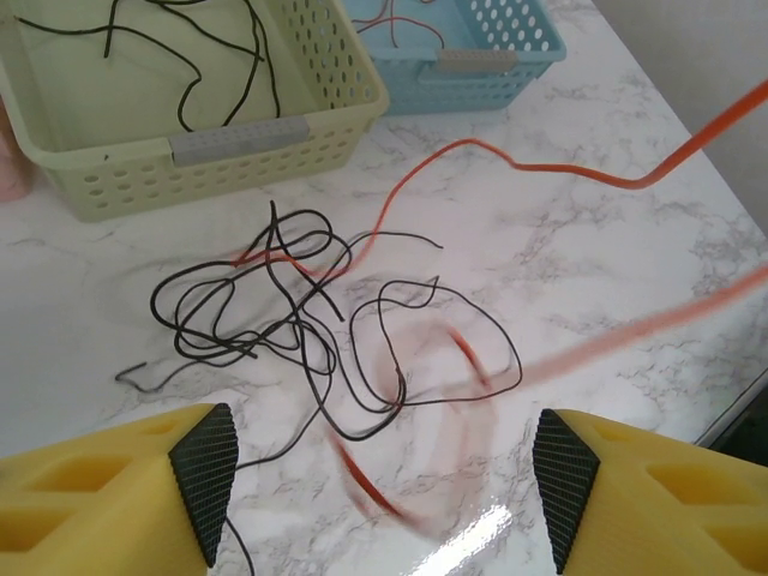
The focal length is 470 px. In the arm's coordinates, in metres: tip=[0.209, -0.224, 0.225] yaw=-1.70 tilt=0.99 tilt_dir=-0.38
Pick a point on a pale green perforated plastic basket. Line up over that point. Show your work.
Pale green perforated plastic basket: pixel (94, 120)
Spot straight below the gripper: (261, 476)
Offset right in the picture: about -0.143 m
Offset up in the picture: about 0.223 m
Picture right, in the arm's axes = (cos(yaw), sin(yaw)) = (cos(-1.70), sin(-1.70)) = (-0.129, -0.992)
Picture up, in the arm's axes = (-sin(yaw), cos(yaw)) = (0.992, -0.129)
Move = offset right * picture right + offset up * picture up = -0.143 * (-0.129, -0.992) + 0.223 * (0.992, -0.129) = (0.240, 0.113) m
Target = tip + move = (0.209, -0.224) + (0.240, 0.113) = (0.449, -0.111) m
Length of the move = sqrt(0.240^2 + 0.113^2) = 0.265 m
Lined up before moving (within 0.02 m)? 0.265 >= 0.02, so no
